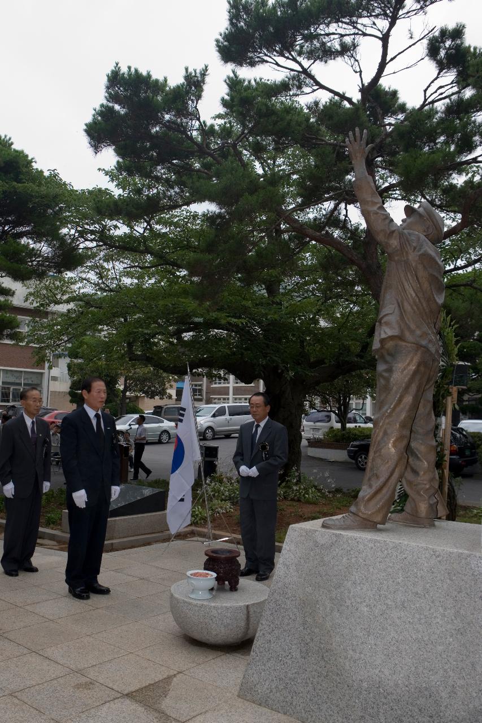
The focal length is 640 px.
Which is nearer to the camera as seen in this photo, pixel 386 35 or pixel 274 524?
pixel 274 524

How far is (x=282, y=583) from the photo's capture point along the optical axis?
417cm

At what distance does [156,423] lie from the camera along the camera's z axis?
3108cm

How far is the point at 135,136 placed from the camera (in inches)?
468

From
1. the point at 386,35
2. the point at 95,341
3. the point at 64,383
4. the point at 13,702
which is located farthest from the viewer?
the point at 64,383

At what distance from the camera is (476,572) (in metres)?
3.50

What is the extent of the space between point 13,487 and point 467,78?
942 centimetres

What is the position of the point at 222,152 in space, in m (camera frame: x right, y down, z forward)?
(-0.36, -4.04, 12.44)

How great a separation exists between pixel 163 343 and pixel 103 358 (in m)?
1.58

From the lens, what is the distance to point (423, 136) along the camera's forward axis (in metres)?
9.84

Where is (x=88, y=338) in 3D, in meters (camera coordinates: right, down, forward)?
(-3.29, -0.49, 13.87)

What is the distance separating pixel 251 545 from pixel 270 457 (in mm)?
969

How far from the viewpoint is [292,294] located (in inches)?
567

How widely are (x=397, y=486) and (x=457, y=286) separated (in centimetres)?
831

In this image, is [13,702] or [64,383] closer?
[13,702]

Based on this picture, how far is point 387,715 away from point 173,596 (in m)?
1.92

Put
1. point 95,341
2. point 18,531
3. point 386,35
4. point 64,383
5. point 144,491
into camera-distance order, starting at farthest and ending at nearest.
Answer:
point 64,383, point 95,341, point 386,35, point 144,491, point 18,531

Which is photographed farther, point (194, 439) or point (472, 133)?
point (472, 133)

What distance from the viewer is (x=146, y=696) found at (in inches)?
156

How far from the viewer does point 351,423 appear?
34.2 m

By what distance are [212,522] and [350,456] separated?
40.7 feet

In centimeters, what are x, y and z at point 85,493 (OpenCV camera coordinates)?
(-143, 122, 592)

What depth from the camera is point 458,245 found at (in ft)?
42.9
